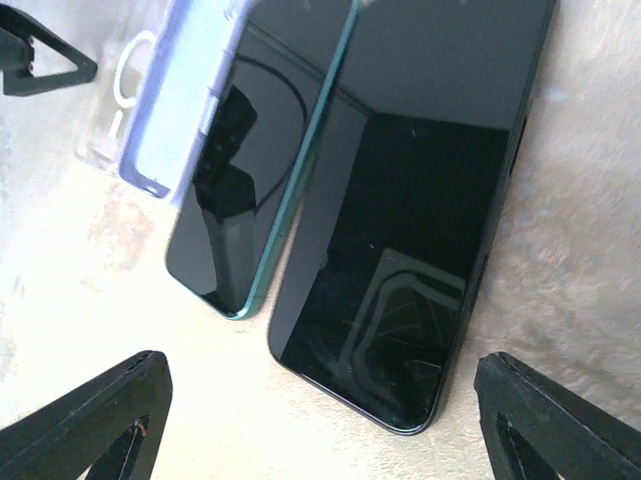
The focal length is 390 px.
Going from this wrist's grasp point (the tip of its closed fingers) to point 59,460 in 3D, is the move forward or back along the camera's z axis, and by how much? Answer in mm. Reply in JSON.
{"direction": "back", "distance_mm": 38}

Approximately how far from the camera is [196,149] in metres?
0.20

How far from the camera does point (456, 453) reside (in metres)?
0.11

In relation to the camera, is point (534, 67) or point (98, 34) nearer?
point (534, 67)

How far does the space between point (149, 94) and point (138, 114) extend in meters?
0.01

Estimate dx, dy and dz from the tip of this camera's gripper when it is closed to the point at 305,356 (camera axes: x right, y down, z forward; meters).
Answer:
(-0.006, 0.010, 0.046)

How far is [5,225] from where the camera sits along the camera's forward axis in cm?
38.8

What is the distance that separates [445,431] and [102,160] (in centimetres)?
28.4

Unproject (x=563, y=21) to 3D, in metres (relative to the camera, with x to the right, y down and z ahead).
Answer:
(0.074, -0.066, 0.117)

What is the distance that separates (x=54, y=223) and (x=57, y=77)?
0.385ft

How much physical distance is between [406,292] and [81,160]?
0.968ft

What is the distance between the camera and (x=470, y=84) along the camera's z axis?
0.12 metres

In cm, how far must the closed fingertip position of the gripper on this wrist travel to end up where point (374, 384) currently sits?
3.6

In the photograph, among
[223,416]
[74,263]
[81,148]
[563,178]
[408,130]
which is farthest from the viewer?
[81,148]

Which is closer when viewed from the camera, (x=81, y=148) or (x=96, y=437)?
(x=96, y=437)

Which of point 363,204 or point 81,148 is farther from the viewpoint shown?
point 81,148

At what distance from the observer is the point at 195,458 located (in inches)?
6.87

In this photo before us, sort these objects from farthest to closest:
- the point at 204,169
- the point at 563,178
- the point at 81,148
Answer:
the point at 81,148 → the point at 204,169 → the point at 563,178

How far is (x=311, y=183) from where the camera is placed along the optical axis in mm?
152

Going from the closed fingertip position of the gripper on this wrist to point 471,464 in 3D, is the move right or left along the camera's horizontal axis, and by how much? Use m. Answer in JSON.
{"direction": "right", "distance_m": 0.042}

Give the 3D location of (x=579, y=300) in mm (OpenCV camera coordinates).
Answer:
(68, 17, 103)

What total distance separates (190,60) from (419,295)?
197mm

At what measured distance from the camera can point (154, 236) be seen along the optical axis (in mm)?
226

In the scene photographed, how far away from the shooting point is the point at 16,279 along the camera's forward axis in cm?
34.3

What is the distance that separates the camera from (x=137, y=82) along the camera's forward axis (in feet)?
0.90

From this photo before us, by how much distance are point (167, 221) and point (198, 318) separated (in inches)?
2.51

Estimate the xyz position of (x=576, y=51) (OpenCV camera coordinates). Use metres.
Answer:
(0.075, -0.055, 0.114)
